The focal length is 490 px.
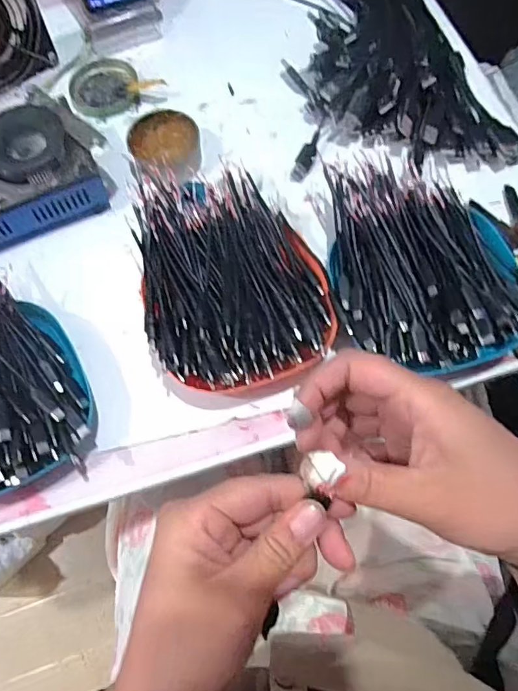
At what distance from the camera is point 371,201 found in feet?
1.259

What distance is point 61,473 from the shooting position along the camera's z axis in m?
0.346

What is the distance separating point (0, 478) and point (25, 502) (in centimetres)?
4.4

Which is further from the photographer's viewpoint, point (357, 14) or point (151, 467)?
point (357, 14)

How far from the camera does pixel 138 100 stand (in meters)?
0.489

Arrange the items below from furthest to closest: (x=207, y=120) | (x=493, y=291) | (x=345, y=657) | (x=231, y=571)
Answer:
(x=207, y=120) → (x=493, y=291) → (x=345, y=657) → (x=231, y=571)

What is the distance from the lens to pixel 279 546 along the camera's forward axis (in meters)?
0.213

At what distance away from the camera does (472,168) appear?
1.503ft

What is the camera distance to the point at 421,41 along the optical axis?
0.468 meters

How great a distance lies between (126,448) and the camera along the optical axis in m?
0.359

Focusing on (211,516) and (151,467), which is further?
(151,467)

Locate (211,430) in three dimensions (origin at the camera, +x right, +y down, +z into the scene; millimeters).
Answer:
(-36, 65, 363)

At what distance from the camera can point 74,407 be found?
0.338 meters

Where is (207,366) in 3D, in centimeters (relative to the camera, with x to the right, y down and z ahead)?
(-3.6, 1.5, 33.6)

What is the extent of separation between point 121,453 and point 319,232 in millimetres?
248

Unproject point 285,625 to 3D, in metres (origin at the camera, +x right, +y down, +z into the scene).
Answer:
(0.023, 0.243, 0.407)

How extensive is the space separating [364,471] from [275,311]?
16.0cm

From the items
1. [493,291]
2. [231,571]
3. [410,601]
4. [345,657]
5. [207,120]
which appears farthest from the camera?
[207,120]

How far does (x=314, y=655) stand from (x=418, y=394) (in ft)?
0.711

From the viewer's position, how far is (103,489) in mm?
347

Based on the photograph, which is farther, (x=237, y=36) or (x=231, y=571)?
(x=237, y=36)

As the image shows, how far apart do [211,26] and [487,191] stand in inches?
12.97

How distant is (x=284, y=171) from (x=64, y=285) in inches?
8.71
